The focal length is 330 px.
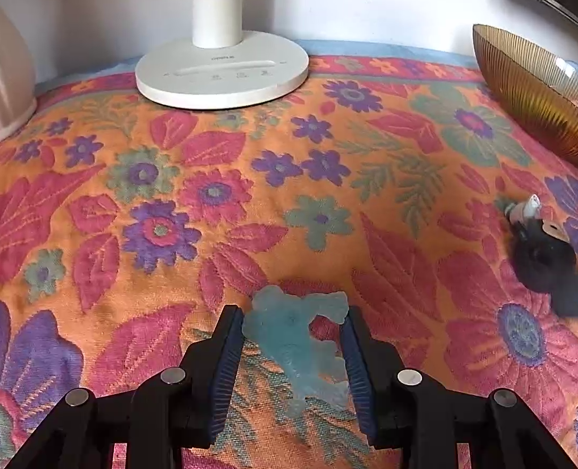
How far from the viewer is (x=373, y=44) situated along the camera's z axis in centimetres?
35.7

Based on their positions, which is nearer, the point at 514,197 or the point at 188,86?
the point at 514,197

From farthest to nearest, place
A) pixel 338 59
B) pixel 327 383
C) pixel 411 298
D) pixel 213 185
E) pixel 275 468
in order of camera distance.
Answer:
pixel 338 59
pixel 213 185
pixel 411 298
pixel 327 383
pixel 275 468

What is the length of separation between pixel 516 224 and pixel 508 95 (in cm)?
15.7

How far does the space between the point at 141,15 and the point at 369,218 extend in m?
0.342

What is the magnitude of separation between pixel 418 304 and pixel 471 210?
84mm

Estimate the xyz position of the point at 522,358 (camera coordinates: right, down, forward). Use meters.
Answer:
(0.113, 0.061, 0.121)

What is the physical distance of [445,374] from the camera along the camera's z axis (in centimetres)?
11.7

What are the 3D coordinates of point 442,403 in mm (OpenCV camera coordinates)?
(36, 40, 64)

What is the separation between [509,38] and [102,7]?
0.518 m

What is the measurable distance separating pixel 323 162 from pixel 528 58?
0.402 meters

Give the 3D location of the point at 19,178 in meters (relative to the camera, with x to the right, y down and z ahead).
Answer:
(-0.184, -0.038, 0.166)

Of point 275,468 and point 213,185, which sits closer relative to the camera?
point 275,468

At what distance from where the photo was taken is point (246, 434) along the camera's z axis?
0.101 m

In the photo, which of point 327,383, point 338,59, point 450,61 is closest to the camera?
point 327,383

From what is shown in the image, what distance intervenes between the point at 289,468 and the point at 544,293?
163 mm

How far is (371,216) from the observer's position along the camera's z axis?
170 mm

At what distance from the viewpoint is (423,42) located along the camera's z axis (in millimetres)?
409

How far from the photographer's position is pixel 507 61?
0.210m

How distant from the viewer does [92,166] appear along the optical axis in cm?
17.8

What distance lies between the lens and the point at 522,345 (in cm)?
12.5

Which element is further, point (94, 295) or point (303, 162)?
point (303, 162)

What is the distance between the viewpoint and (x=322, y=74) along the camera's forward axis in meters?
0.277
